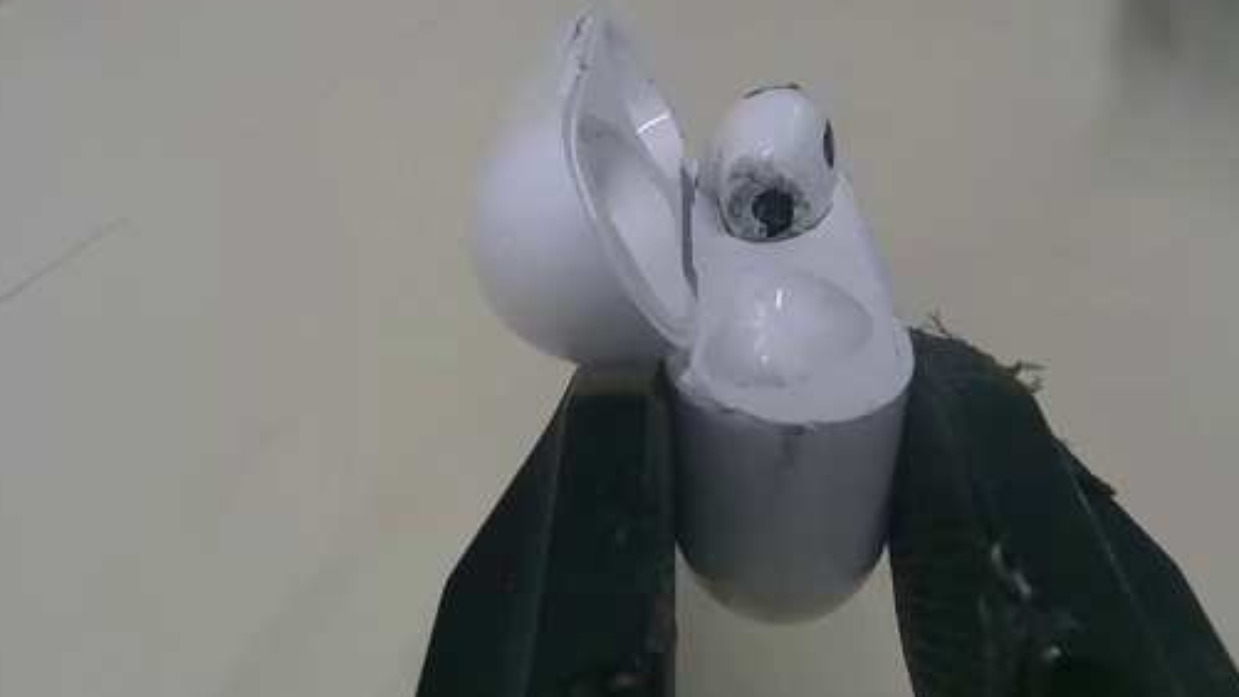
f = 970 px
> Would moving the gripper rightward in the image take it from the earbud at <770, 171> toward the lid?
No
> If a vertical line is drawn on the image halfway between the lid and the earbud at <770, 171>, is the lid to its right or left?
Left
